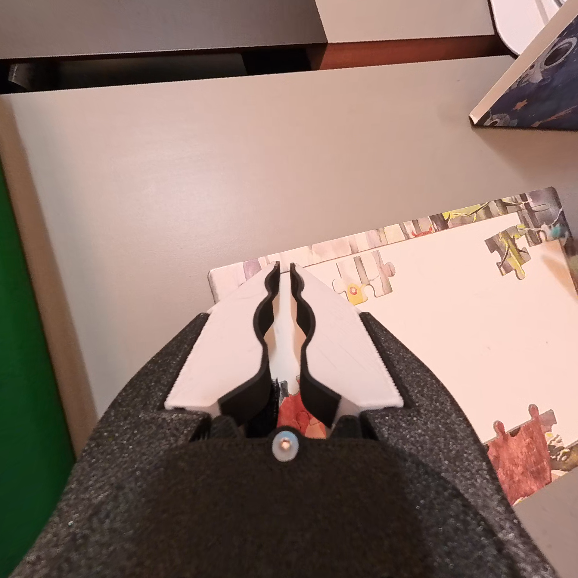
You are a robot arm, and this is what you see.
Operator: The surface at (502, 147) further away than the surface at (325, 219)?
Options: Yes | No
Robot: Yes
Operator: Looking at this photo, what's the depth of the puzzle board at pixel (438, 328)?
Options: 67.4 centimetres | 34.4 centimetres | 17.6 centimetres | 9.0 centimetres
Robot: 17.6 centimetres
Operator: How far away does the surface at (193, 98) sit from the point where this was shot?
Options: 15.7 centimetres | 22.7 centimetres
Robot: 15.7 centimetres
Operator: Camera-to-surface at (133, 20) range?
Options: 15.4 centimetres | 44.5 centimetres | 26.2 centimetres | 9.1 centimetres
Robot: 15.4 centimetres
